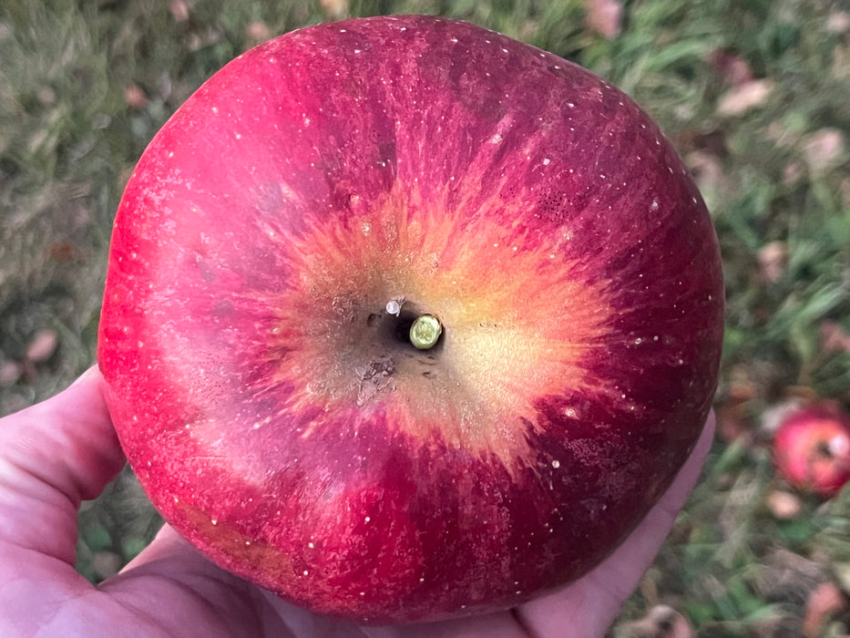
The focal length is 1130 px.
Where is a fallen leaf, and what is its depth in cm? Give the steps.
Position in the image: (744, 97)
Endpoints: (717, 111), (773, 83)
Size in the image = sqrt((773 - 717)^2 + (111 - 83)^2) = 63 px
Real size ≈ 5.0 cm
Depth = focal length * real size / size in the image = 1130 * 5.0 / 63 = 89.7 cm
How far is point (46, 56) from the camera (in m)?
0.973
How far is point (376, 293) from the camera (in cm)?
55.3
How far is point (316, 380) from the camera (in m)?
0.541
